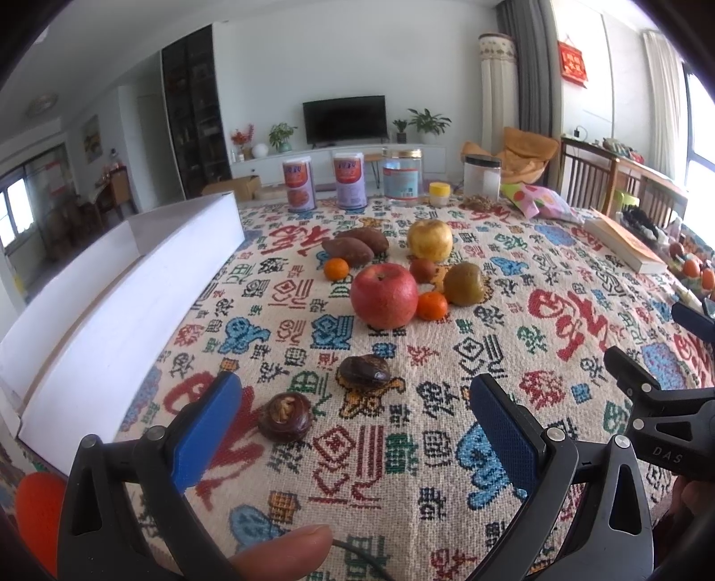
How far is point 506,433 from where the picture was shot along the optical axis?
0.073m

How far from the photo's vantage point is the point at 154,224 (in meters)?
0.442

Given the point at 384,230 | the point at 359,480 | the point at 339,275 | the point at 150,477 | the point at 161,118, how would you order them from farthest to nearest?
the point at 161,118 → the point at 384,230 → the point at 339,275 → the point at 359,480 → the point at 150,477

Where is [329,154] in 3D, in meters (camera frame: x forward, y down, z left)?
(2.591, -1.464, 0.256)

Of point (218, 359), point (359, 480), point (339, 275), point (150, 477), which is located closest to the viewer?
point (150, 477)

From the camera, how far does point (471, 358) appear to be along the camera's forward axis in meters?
0.233

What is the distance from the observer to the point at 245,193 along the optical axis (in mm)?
2566

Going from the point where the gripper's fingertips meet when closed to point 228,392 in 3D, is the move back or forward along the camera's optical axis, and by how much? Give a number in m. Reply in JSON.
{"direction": "back", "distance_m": 0.035}

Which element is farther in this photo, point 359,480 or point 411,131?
point 411,131

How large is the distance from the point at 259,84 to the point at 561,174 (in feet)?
10.367

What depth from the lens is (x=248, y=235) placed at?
0.512m

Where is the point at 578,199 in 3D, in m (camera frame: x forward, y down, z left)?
(1.577, -0.781, -1.814)

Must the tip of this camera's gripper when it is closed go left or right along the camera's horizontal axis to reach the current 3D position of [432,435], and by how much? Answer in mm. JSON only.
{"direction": "right", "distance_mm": 58}

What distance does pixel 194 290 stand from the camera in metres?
0.337

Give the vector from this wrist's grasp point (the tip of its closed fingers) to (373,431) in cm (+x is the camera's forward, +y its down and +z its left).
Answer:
(5.8, 6.6, -1.5)

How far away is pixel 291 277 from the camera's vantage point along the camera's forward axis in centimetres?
37.1

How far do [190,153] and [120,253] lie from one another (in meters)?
3.128

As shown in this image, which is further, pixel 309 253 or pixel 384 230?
pixel 384 230

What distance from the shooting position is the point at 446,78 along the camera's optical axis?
6.882 feet

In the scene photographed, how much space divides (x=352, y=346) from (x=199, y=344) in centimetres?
17.3

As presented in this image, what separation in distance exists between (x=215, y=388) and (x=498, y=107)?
9.899ft

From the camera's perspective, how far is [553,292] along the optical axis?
295mm

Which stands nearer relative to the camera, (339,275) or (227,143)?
(339,275)

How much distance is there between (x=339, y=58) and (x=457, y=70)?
1.244 meters

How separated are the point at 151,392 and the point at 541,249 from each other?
58.6 cm

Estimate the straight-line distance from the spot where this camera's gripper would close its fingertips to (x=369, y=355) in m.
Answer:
0.094

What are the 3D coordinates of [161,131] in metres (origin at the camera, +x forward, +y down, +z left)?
(2.813, -2.446, 2.872)
